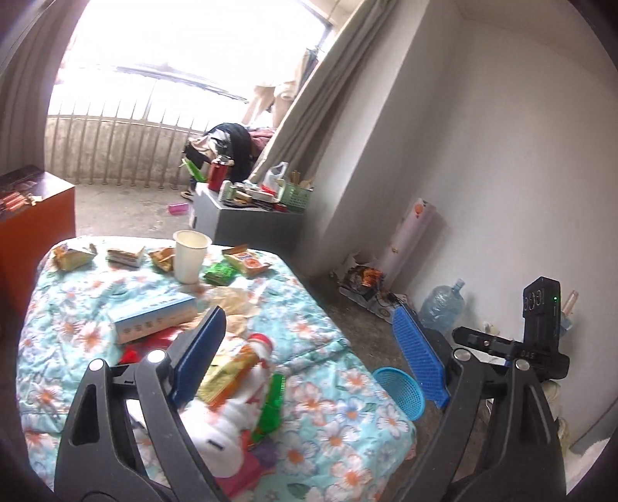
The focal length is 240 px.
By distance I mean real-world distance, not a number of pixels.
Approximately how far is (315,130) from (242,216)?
0.801 m

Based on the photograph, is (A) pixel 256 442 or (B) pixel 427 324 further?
(B) pixel 427 324

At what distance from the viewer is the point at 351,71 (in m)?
1.236

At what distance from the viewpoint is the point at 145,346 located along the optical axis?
22.6cm

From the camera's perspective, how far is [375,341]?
126.3 cm

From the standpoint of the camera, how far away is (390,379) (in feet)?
2.647

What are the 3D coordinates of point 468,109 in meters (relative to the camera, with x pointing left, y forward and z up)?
(-1.218, 1.305, 1.057)

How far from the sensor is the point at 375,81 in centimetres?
118.2

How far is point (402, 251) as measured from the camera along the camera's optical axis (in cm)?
154.4

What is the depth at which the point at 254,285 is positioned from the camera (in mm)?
480

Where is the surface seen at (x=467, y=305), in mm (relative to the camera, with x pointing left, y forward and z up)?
(-1120, 1391, -426)

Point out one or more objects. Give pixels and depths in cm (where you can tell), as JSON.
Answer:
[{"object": "crumpled brown paper", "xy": [236, 305], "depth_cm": 32.2}, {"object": "flowered quilt", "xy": [332, 402], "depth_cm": 31.6}, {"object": "white paper cup", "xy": [190, 256], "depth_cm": 37.9}, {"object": "green wrapper", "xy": [272, 402], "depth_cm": 27.0}, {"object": "blue mesh basket", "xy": [402, 390]}, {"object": "light blue box", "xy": [155, 315], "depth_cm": 24.9}]

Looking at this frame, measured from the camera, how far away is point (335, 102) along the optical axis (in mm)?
1369

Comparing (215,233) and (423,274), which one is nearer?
(215,233)

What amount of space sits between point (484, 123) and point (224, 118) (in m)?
2.268

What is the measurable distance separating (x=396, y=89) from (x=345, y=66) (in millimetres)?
358

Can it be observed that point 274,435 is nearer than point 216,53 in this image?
Yes

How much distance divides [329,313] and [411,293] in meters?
0.747
